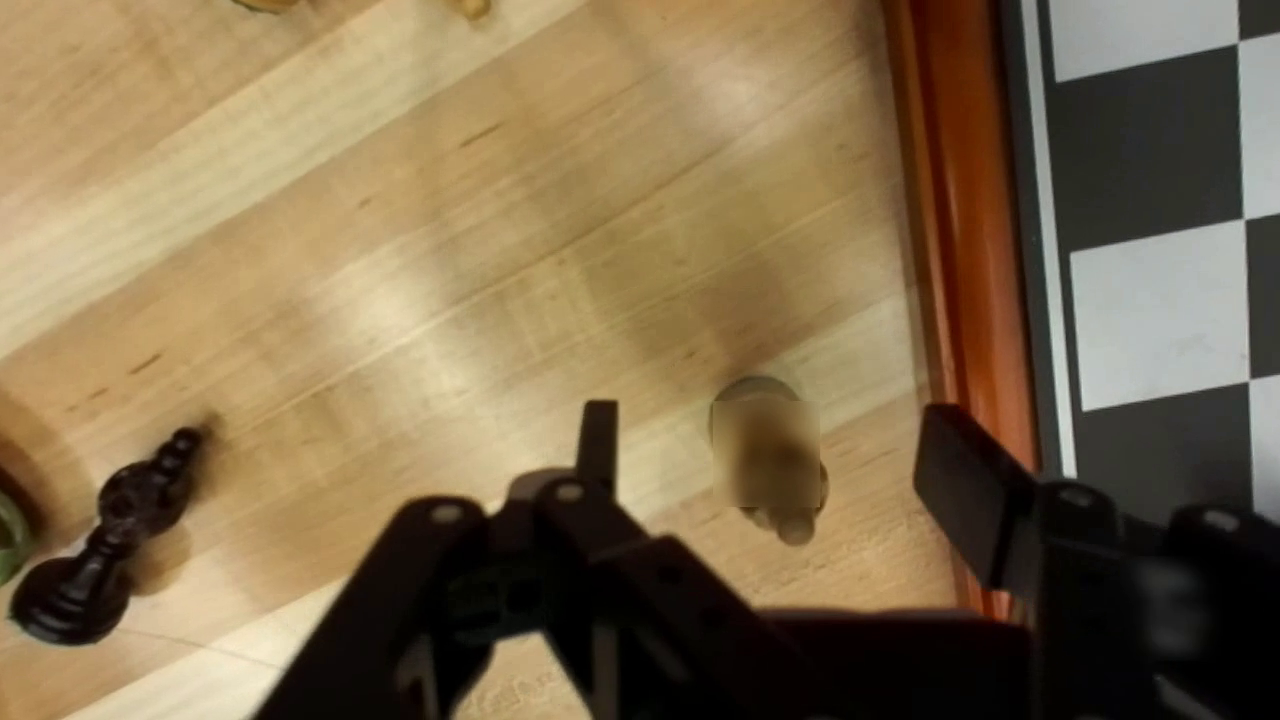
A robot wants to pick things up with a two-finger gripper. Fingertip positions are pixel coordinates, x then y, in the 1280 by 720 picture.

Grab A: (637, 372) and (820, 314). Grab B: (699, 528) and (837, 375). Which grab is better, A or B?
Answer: B

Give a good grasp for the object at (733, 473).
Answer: [[679, 481], [856, 422]]

